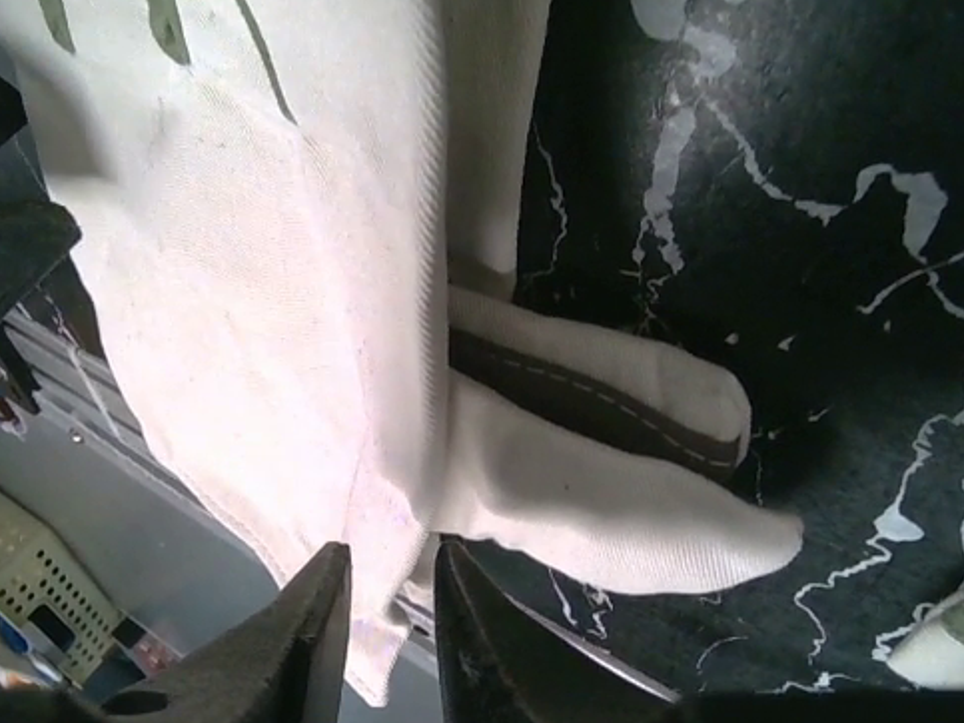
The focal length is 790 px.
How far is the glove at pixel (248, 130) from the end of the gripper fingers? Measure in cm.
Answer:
8.1
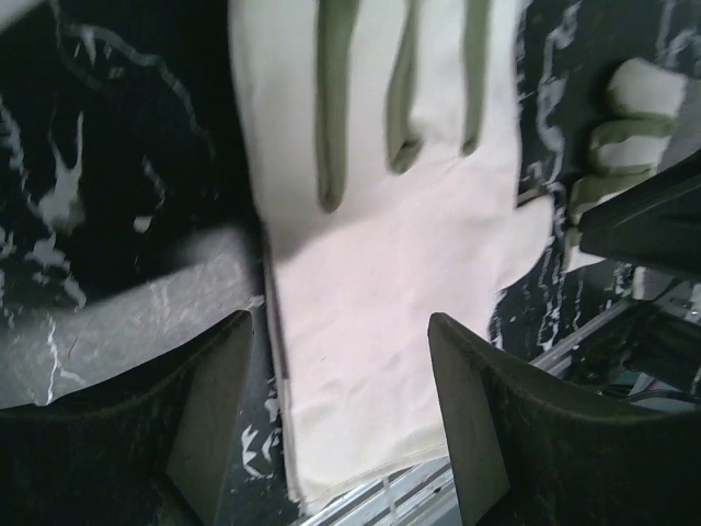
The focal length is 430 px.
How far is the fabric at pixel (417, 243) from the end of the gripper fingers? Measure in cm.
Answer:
7.2
